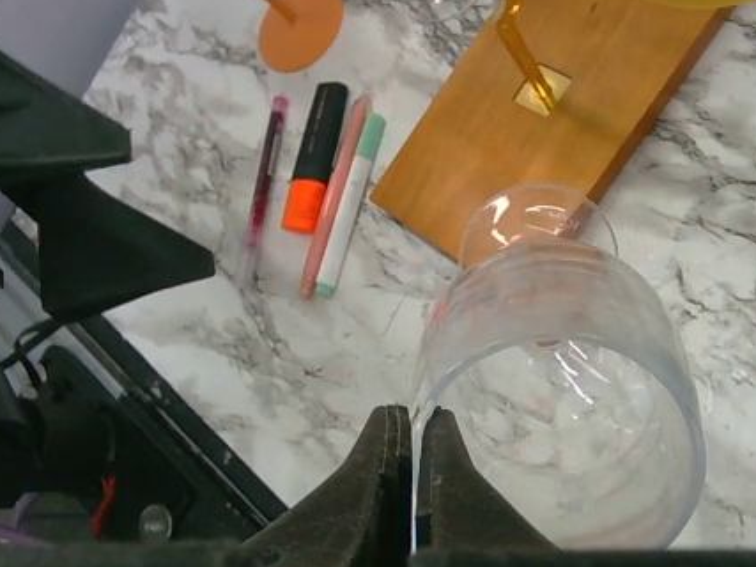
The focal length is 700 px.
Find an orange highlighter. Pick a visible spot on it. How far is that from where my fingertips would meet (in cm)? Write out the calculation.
Where the fingertips would meet: at (419, 427), depth ≈ 14.9 cm
Orange highlighter: at (324, 119), depth ≈ 46.4 cm
Ahead = object depth − fingertip depth = 46.4 − 14.9 = 31.5 cm
Right of the fingertips ≈ -7.5 cm
Down from the fingertips ≈ -16.4 cm
Total distance = √(ahead² + right² + down²) = √(31.5² + (-7.5)² + (-16.4)²) = 36.3 cm
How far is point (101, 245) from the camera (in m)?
0.31
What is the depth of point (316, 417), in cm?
43.6
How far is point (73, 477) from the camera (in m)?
0.47
